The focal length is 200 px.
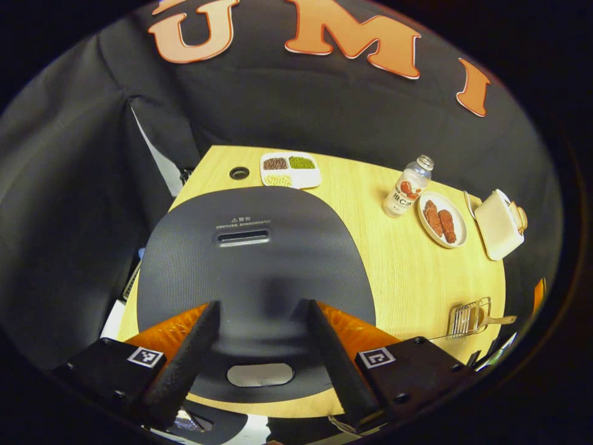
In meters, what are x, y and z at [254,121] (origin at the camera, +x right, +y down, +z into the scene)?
(-0.127, -0.391, 0.581)

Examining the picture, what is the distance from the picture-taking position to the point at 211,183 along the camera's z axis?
50.8 cm

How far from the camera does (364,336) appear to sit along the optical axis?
0.316 feet

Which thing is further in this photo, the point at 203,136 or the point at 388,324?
the point at 203,136

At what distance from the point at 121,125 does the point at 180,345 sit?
895mm

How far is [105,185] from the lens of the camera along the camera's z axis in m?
0.48

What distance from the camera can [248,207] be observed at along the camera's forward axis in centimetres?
22.3

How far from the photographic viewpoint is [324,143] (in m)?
0.62

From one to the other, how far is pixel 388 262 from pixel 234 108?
68.6 centimetres

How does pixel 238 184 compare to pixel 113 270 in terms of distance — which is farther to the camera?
pixel 113 270

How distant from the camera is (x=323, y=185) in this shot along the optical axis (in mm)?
539

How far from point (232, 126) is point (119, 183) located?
553 mm

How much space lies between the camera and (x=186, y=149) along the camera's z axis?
2.596 ft

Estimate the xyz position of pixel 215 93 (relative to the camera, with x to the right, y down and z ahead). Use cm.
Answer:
(-24.3, -49.3, 48.1)

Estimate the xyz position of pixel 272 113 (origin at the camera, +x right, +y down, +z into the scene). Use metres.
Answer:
(-0.060, -0.397, 0.543)

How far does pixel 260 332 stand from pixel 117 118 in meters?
0.90

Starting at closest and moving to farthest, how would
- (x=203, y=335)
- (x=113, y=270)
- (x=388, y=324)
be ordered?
1. (x=203, y=335)
2. (x=388, y=324)
3. (x=113, y=270)

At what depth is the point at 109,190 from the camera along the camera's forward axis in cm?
51.0

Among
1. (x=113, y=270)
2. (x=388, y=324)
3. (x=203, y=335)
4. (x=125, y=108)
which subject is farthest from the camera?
(x=113, y=270)

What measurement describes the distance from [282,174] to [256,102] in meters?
0.29

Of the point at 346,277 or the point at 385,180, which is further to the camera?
the point at 385,180

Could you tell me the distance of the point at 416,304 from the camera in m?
0.35

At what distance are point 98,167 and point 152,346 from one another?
30.66 inches
